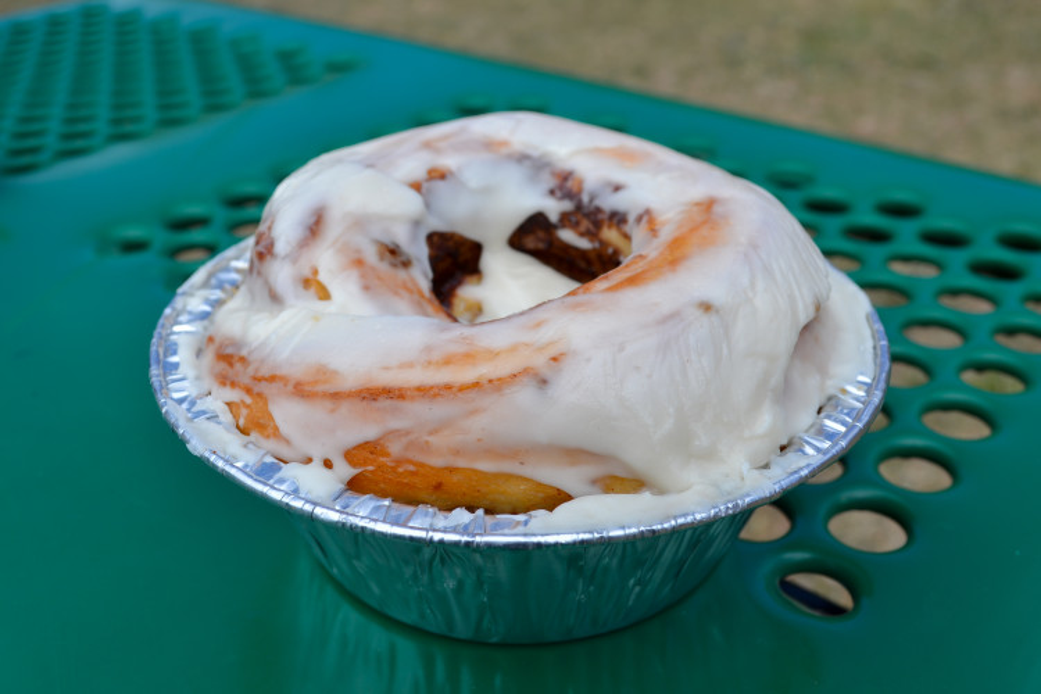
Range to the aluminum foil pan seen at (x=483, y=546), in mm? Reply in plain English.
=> The distance between the lens and the aluminum foil pan seen at (x=483, y=546) is 229 mm.
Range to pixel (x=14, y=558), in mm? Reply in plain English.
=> The distance between the lens and pixel (x=14, y=558) is 277 mm.
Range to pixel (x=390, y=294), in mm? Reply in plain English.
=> The distance between the lens and pixel (x=390, y=294) is 263 mm.
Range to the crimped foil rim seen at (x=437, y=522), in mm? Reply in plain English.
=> The distance between the lens and the crimped foil rim seen at (x=437, y=522) is 233 mm.
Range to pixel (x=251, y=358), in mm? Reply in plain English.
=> The distance between the lens and pixel (x=251, y=358) is 257 mm.
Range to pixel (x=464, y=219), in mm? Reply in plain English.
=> The distance between the lens and pixel (x=464, y=219) is 294 mm.
